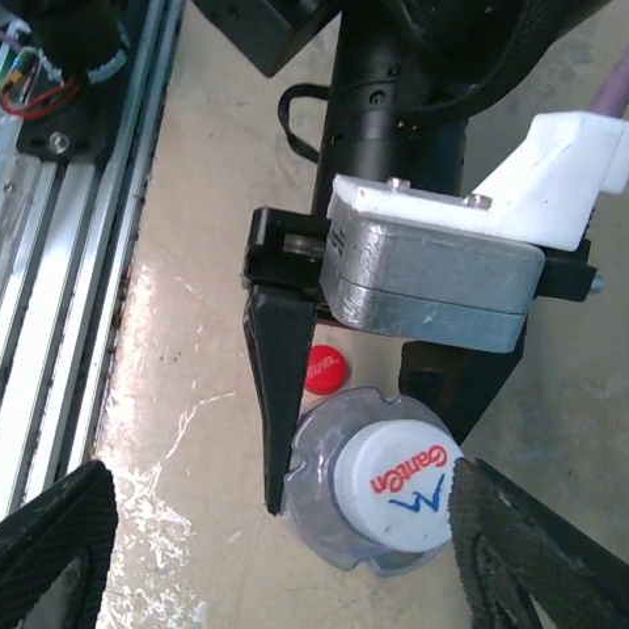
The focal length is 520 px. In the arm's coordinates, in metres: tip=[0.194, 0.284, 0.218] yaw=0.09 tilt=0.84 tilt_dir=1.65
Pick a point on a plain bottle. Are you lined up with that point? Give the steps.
Plain bottle: at (315, 524)
Where the gripper would land, going straight down: (284, 493)
Gap right in the image ~ 0.008 m
Gap up in the image ~ -0.009 m
Image right, in the arm's axes = (cos(yaw), sin(yaw)) = (cos(0.09), sin(0.09)) = (0.996, 0.090)
Image up, in the arm's axes = (-sin(yaw), cos(yaw)) = (-0.090, 0.996)
Move = gap right * image right + gap up * image up = 0.008 * (0.996, 0.090) + (-0.009) * (-0.090, 0.996) = (0.009, -0.008) m
New position = tip + move = (0.194, 0.284) + (0.009, -0.008) = (0.203, 0.276) m
Distance to move = sqrt(0.009**2 + (-0.008)**2) = 0.012 m
Lined up (within 0.02 m)? 0.012 < 0.02, so yes
